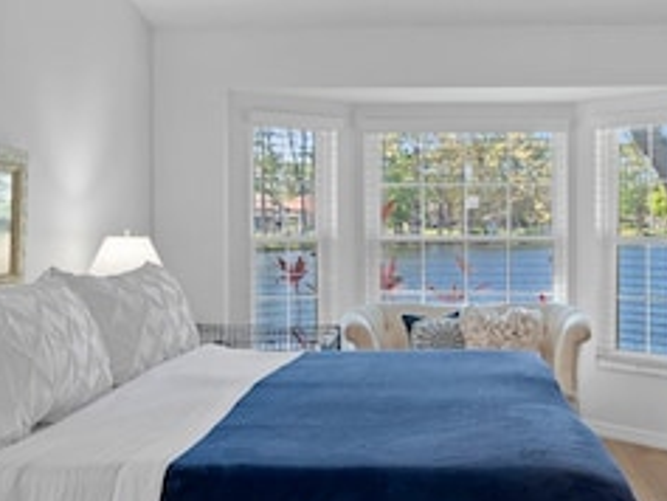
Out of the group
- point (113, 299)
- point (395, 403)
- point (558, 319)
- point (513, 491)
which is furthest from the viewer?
point (558, 319)

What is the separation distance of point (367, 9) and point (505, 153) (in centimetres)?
149

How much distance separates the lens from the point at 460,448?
224 centimetres

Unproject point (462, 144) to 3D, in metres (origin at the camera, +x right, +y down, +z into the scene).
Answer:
(0.88, -0.71, 6.19)

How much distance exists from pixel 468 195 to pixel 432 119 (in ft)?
1.85

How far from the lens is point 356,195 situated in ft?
20.5

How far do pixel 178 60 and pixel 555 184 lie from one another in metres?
2.53

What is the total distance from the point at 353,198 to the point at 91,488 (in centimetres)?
425

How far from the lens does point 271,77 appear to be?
220 inches

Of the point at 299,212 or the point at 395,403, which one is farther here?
the point at 299,212

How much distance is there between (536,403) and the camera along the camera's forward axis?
9.10 ft

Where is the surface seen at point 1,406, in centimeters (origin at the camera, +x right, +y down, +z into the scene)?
(-84, 40, 249)

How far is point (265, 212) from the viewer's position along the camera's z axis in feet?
19.7

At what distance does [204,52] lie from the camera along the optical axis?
5635 millimetres

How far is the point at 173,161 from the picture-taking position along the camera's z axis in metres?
5.68

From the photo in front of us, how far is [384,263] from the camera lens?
627 cm

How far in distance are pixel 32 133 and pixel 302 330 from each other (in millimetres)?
2045

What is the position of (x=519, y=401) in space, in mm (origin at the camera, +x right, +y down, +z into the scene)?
(572, 461, 2817)

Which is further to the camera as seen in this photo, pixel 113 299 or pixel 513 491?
pixel 113 299

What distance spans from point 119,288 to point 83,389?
0.83 metres

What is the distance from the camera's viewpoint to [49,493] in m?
2.14

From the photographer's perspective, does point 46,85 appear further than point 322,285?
No

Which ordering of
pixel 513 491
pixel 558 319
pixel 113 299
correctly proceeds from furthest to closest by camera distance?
pixel 558 319
pixel 113 299
pixel 513 491
